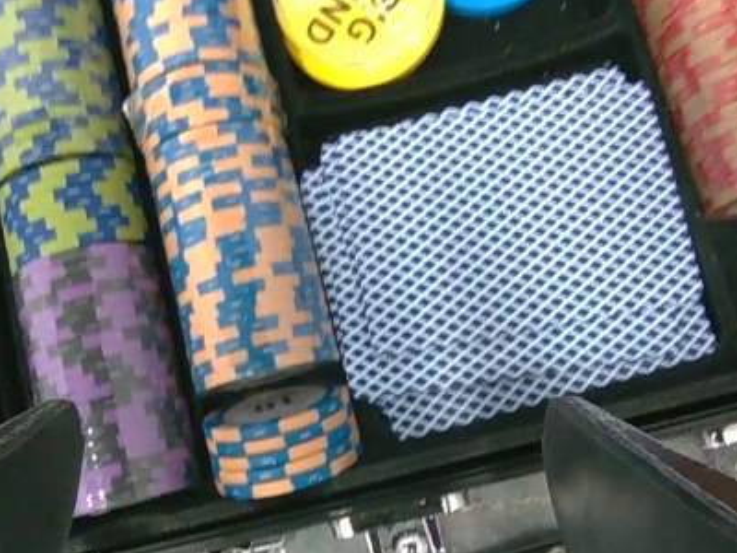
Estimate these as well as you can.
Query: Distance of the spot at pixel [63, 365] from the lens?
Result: Approximately 19.5 centimeters.
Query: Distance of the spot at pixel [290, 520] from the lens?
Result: Approximately 19.2 centimeters.
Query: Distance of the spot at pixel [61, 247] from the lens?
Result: Approximately 20.0 centimeters.
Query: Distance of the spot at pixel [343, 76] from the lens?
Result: Approximately 23.8 centimeters.
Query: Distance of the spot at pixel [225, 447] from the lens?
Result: Approximately 19.2 centimeters.
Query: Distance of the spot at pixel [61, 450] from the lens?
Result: Approximately 13.3 centimeters.
